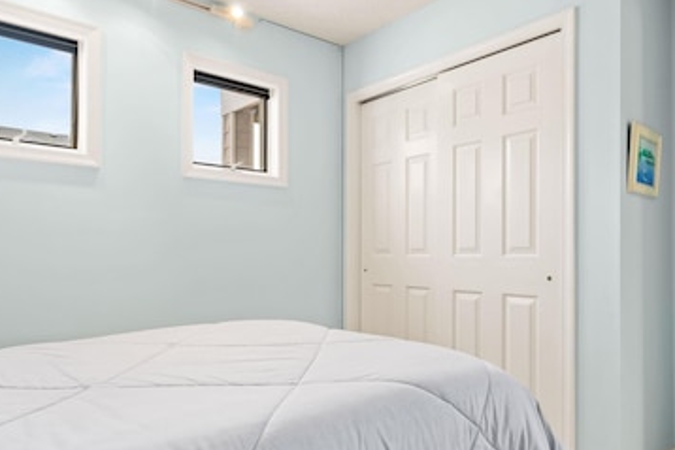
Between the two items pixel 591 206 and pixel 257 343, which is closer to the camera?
pixel 257 343

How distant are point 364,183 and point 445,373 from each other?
244 centimetres

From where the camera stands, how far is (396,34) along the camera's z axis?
334 centimetres

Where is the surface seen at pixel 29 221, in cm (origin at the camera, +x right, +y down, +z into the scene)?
(-139, -1, 242)

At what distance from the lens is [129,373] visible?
119cm

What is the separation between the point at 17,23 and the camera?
2.50m

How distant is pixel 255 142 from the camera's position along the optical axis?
341 centimetres

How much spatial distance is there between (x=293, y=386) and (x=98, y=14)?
7.83 feet

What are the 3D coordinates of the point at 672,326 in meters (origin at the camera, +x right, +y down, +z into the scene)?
(1.66, 0.51, 2.52)

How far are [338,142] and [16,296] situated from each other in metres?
2.11

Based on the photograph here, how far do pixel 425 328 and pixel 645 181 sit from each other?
1.38 m

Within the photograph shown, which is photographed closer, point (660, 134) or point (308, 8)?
point (660, 134)

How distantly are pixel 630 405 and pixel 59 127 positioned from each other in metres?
2.97

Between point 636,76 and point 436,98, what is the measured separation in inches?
41.3

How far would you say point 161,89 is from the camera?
2.86 metres

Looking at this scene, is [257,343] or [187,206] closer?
[257,343]

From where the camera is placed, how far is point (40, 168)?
2467 mm

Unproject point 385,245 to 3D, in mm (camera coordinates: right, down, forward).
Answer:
(312, 145, 3351)

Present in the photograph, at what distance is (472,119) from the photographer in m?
2.89

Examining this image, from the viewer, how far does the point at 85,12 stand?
2676mm

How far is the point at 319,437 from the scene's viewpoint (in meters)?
0.88

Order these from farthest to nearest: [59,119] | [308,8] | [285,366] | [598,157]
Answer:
1. [308,8]
2. [59,119]
3. [598,157]
4. [285,366]

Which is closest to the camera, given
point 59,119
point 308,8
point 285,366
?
point 285,366
